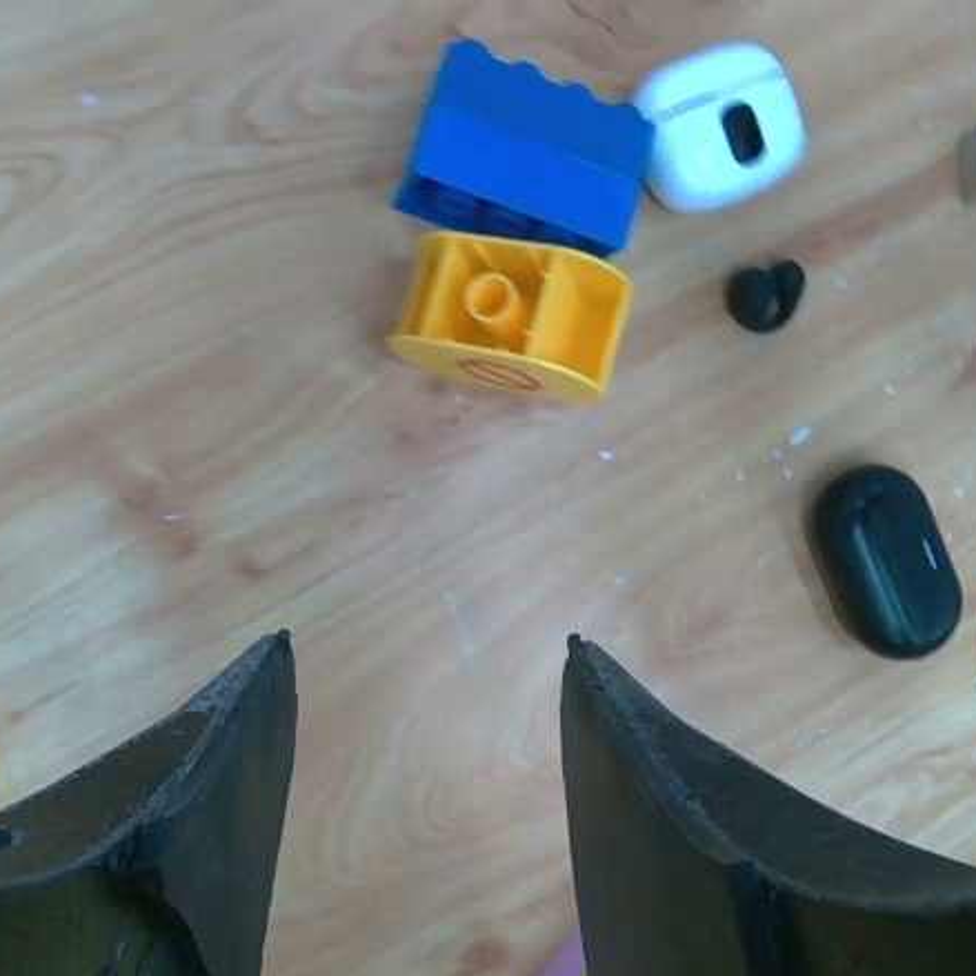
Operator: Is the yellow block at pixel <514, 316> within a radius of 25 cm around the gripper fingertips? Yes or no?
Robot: Yes
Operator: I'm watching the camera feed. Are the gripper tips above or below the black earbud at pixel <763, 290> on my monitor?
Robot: Below
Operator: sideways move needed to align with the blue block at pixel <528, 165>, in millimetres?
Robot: 26 mm to the right
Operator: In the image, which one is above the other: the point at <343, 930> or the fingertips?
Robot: The fingertips
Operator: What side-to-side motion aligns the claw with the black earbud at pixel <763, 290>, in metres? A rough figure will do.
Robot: 0.10 m to the right
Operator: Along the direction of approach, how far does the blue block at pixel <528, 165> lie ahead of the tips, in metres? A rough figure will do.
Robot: 0.17 m
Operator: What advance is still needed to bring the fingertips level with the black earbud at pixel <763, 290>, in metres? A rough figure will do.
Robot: 0.17 m
